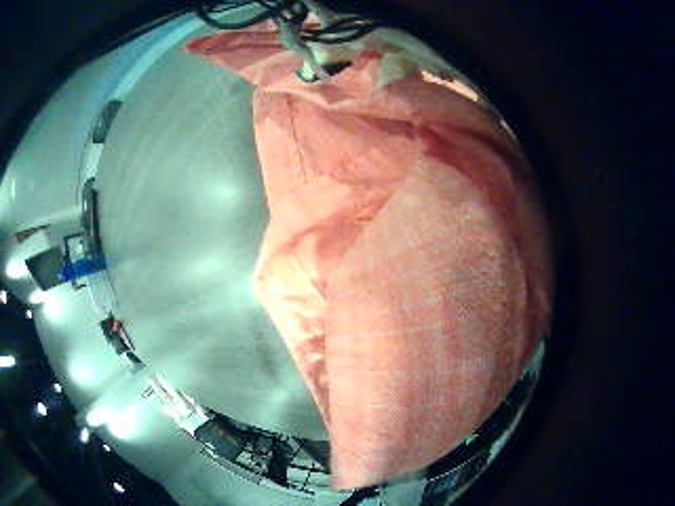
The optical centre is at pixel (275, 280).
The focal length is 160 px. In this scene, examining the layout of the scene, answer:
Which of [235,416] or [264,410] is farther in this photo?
[235,416]

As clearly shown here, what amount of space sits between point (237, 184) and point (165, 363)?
0.514m

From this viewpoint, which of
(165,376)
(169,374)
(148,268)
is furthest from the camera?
(165,376)

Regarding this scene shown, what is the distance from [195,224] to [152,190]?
0.385 ft

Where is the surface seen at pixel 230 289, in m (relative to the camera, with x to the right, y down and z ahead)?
(-0.044, 0.009, 0.156)

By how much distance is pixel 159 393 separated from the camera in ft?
6.491

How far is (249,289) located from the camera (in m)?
0.146

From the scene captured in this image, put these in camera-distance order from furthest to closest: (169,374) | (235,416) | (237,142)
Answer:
(169,374)
(235,416)
(237,142)

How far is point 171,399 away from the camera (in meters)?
2.017

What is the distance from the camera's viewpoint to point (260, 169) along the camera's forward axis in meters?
0.106

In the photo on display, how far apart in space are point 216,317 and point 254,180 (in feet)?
0.501

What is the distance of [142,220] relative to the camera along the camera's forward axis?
204mm

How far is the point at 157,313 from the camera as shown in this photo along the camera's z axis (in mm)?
271

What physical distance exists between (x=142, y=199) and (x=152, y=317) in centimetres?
24.5

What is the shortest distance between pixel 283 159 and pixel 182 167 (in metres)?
0.128

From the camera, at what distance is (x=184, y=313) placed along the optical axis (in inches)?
8.45

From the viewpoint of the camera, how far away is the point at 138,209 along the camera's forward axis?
0.671ft

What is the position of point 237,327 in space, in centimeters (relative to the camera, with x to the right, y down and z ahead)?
(-4.2, 5.3, 17.1)

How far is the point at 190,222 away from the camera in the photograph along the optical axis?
154 mm

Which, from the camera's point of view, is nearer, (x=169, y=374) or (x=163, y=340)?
(x=163, y=340)

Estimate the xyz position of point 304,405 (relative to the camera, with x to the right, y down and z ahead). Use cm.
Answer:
(3.9, 16.3, 17.0)

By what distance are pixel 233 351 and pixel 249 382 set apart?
59 mm

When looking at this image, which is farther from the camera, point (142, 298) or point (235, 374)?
point (142, 298)
